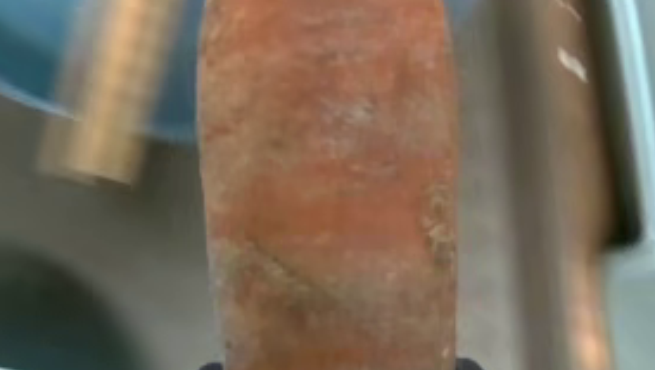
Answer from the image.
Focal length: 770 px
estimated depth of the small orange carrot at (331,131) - 7.6 centimeters
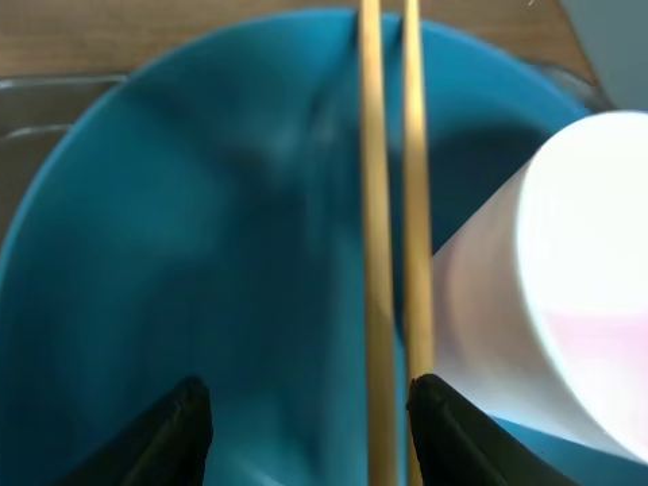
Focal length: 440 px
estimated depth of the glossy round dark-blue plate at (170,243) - 14.8 centimeters
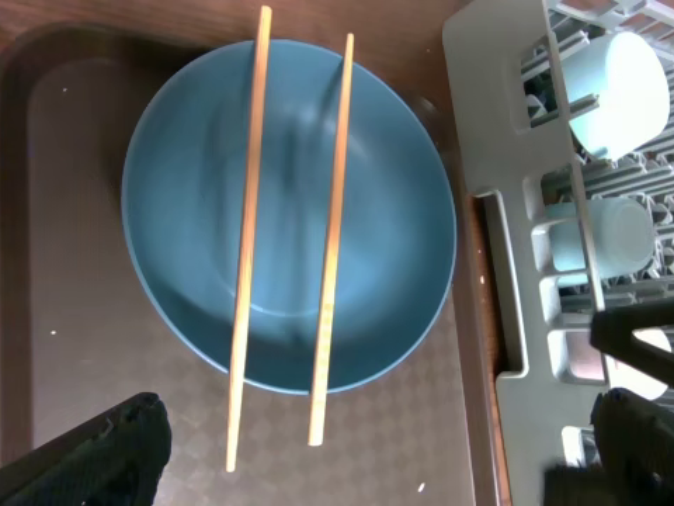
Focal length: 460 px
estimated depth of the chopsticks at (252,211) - 23.4 centimeters
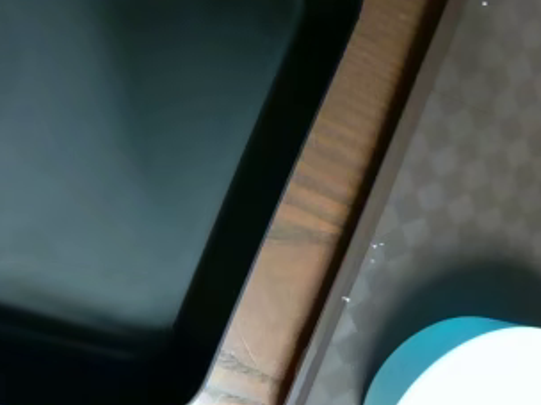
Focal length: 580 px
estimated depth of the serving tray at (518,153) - 26.5 centimeters
